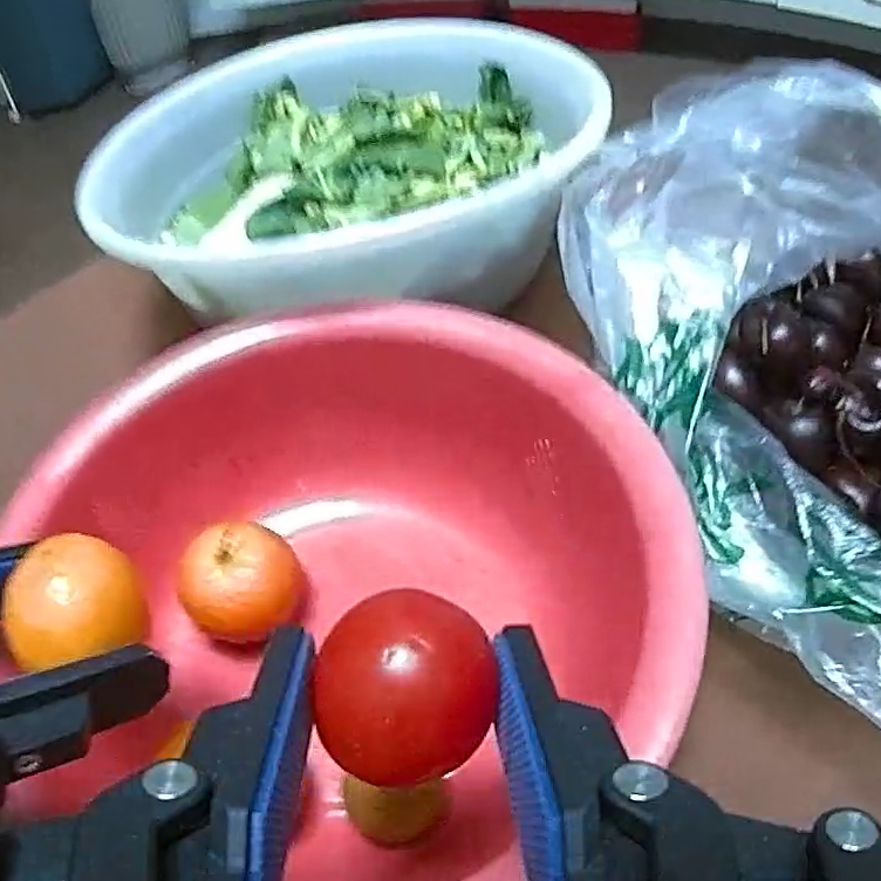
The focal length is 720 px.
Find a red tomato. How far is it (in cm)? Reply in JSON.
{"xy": [404, 687], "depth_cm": 10.4}
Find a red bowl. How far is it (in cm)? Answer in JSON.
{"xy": [516, 403], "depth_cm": 20.8}
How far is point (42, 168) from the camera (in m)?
1.755
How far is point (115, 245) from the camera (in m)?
0.233
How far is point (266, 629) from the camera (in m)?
0.207
